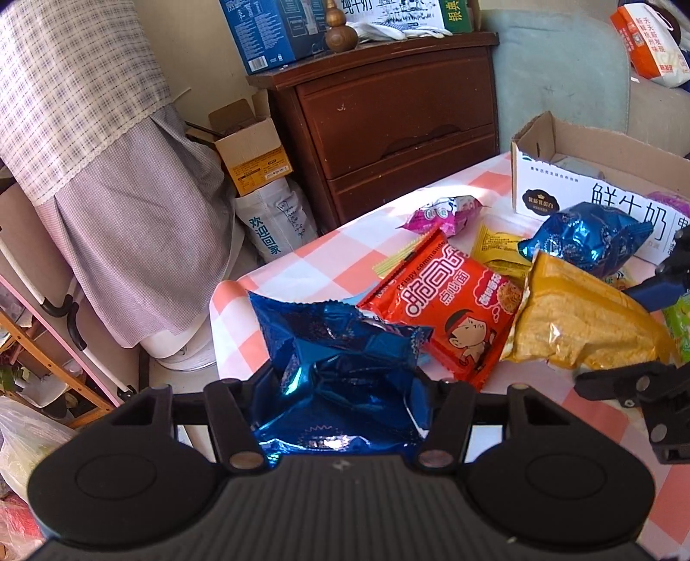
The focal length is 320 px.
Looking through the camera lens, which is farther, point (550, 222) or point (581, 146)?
point (581, 146)

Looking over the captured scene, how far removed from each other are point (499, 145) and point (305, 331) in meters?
0.760

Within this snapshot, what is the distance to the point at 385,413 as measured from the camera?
0.110 metres

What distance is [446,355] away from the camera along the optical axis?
192mm

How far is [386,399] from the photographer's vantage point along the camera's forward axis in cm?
11.2

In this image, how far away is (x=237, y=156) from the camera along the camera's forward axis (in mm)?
585

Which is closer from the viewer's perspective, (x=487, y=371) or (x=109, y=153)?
(x=487, y=371)

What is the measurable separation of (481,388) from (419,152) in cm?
53.7

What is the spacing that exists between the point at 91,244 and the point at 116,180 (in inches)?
4.65

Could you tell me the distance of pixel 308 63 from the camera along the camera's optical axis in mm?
414

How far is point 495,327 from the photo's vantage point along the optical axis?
193 millimetres

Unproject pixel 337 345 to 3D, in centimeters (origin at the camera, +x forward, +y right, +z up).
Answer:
(11.8, -0.1, -2.0)

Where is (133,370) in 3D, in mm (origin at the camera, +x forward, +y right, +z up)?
(673, -525, -204)

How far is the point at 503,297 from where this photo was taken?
20.0 centimetres

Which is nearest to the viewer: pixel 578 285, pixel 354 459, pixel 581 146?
pixel 354 459

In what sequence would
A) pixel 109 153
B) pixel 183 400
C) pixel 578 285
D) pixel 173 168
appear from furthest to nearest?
pixel 173 168, pixel 109 153, pixel 578 285, pixel 183 400

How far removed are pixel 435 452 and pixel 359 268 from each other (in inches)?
10.03

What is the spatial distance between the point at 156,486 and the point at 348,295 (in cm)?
24.7

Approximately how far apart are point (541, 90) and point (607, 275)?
52.2 centimetres

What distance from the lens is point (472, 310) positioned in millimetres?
199

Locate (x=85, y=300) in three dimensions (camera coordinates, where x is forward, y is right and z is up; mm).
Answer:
(547, -568, -23)

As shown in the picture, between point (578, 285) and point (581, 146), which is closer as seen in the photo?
point (578, 285)

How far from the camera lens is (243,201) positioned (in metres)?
0.661
